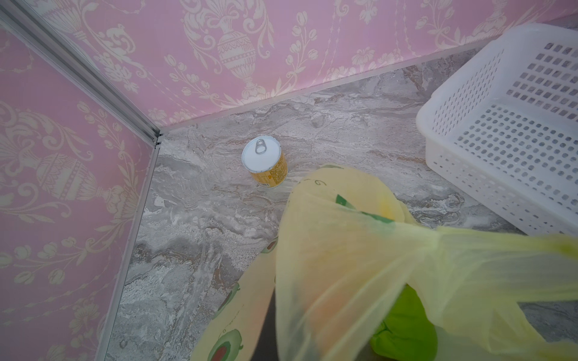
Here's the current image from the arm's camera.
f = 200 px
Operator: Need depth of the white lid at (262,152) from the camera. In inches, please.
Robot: The white lid at (262,152) sits about 14.6 in away.
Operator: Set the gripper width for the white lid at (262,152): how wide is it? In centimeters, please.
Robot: Just about 7.3 cm.
